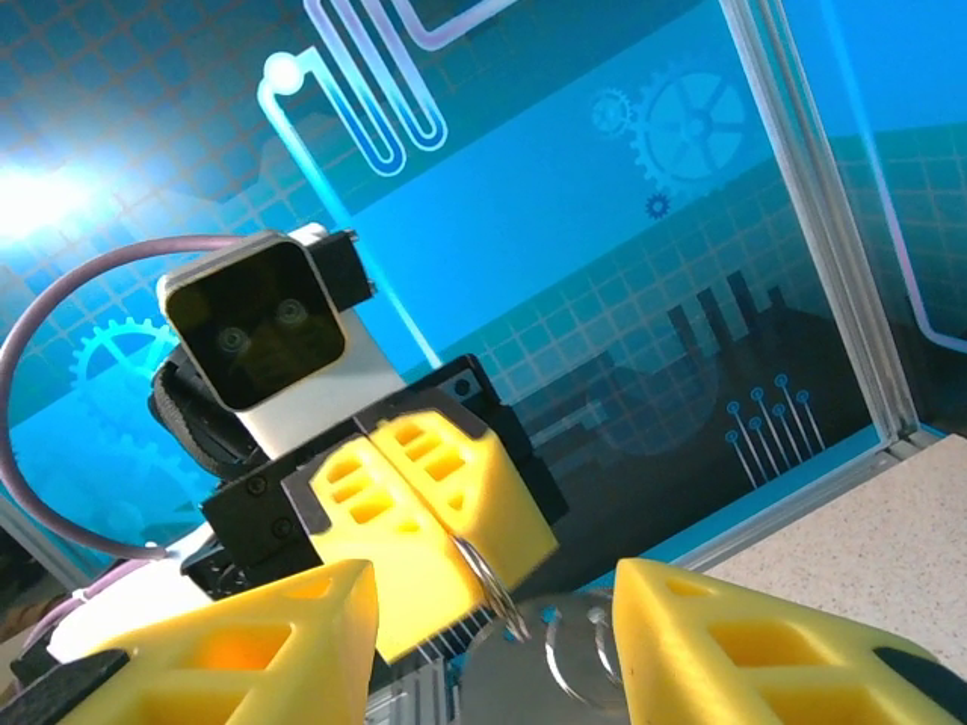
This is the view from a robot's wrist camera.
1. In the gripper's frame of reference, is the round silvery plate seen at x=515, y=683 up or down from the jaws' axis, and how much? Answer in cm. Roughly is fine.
Down 4cm.
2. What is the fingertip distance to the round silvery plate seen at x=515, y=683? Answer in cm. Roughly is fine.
Around 4cm.
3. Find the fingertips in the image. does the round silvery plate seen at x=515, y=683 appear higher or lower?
Lower.
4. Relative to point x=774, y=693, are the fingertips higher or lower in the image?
Higher.
